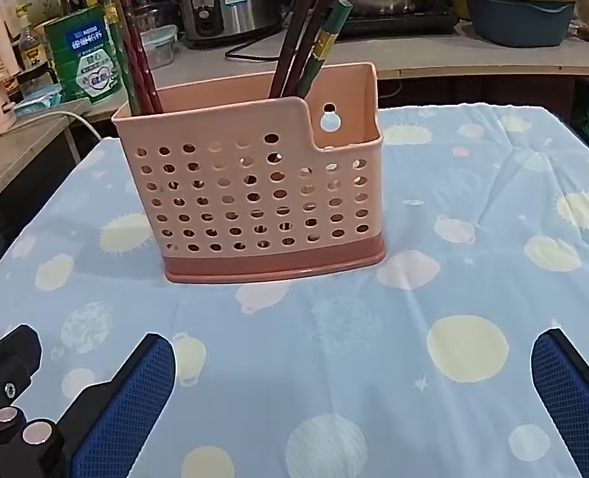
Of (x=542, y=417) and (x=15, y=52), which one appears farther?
(x=15, y=52)

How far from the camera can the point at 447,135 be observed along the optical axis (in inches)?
19.72

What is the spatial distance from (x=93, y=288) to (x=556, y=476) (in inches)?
14.88

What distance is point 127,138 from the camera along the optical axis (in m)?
0.29

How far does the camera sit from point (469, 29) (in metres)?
0.83

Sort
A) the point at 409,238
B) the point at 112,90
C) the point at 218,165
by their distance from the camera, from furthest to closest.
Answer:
the point at 112,90 > the point at 409,238 > the point at 218,165

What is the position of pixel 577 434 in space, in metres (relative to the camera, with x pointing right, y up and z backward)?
(0.057, -0.043, -0.072)

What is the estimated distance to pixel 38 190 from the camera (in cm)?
73.6

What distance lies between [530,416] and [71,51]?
881 mm

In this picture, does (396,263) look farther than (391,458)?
Yes

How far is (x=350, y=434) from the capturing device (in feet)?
0.78

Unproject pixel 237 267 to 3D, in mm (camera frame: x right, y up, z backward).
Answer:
(-46, -23, -350)

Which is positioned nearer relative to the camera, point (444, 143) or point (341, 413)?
point (341, 413)

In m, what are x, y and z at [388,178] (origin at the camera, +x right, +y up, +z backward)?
(0.094, 0.061, -0.440)

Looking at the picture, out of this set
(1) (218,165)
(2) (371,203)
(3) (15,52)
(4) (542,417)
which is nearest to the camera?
(4) (542,417)

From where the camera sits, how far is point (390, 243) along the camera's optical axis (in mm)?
359

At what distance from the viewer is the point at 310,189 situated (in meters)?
0.31

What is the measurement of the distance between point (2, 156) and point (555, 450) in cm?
76.8

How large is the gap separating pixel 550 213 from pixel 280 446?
306mm

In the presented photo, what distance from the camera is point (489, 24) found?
2.324 ft

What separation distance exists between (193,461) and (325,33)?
260mm

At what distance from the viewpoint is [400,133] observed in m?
0.52

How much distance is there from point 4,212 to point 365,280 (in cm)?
67.7
